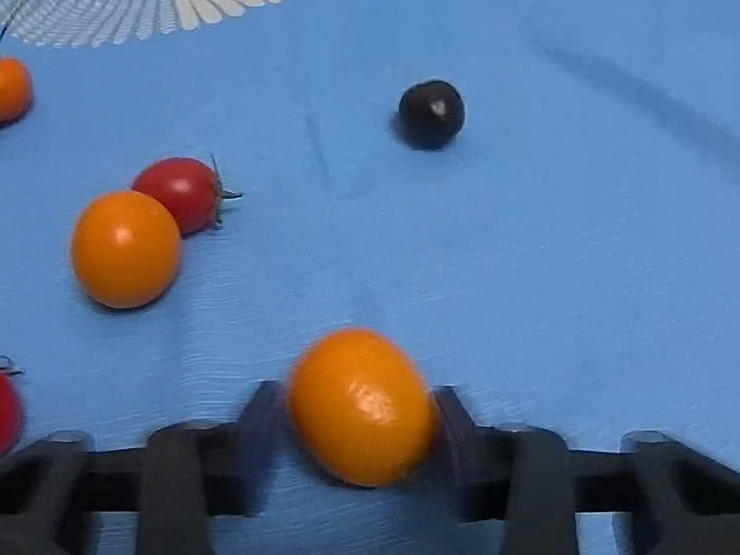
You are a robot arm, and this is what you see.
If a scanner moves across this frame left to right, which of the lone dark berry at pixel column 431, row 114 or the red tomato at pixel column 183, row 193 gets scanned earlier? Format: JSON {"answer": "the red tomato"}
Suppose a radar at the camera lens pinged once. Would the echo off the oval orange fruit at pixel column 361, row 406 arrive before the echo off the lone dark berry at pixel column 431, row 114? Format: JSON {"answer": "yes"}
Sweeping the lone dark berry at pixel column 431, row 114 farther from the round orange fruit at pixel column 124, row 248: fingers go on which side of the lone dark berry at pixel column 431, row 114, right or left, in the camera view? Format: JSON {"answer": "left"}
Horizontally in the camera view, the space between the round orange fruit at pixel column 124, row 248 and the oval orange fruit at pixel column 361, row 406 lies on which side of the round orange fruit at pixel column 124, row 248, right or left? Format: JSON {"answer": "right"}
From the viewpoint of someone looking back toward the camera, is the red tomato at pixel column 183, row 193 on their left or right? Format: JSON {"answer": "right"}
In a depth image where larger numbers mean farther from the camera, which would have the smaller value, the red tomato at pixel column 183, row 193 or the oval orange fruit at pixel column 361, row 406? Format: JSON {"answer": "the oval orange fruit"}
